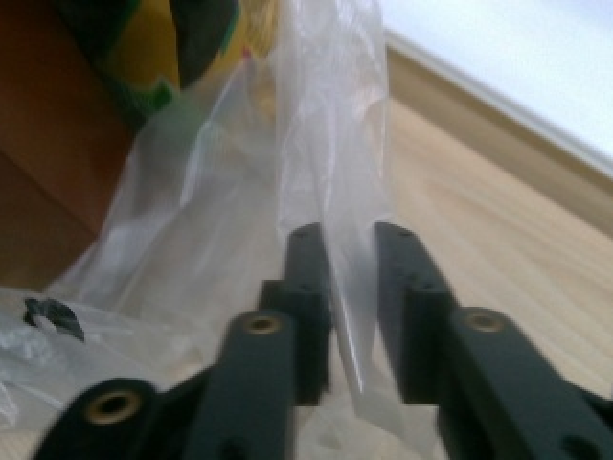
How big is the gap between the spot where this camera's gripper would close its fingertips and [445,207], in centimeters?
8.2

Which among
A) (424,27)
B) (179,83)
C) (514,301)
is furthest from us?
(424,27)

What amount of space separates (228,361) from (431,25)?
0.739 ft

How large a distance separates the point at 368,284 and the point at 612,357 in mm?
118

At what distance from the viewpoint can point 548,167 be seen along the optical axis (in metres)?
0.184

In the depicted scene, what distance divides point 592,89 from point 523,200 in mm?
81

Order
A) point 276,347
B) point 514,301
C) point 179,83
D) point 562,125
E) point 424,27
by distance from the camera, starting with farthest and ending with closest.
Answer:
point 424,27 > point 562,125 > point 514,301 > point 179,83 > point 276,347

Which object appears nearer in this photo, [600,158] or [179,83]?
[179,83]

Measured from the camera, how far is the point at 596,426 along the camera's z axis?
4.8 cm

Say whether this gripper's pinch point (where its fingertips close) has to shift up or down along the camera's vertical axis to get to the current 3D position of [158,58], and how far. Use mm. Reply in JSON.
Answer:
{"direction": "up", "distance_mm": 59}

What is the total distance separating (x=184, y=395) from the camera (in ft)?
0.201

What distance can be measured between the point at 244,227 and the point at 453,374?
0.376ft

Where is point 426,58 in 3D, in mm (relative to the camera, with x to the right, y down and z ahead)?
(62, -89, 214)

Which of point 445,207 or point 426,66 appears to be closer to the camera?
point 445,207

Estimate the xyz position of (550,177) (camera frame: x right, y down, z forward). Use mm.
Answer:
(108, -23, 182)

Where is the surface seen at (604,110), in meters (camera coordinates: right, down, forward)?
(0.145, -0.058, 0.199)

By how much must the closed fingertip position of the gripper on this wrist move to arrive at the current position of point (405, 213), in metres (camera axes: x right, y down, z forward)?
(0.031, -0.014, 0.063)

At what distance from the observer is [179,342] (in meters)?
0.145

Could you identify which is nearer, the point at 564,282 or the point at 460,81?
the point at 564,282

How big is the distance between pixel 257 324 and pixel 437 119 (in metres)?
0.160

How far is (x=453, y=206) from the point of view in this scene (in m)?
0.177

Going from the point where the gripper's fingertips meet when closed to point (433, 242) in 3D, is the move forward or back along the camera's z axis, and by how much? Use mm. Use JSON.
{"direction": "forward", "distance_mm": 57}

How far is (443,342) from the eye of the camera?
0.234ft

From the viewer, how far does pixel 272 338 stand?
66 millimetres

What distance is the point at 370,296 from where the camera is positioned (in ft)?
0.290

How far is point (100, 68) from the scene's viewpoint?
131 millimetres

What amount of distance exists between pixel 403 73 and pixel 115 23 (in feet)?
0.458
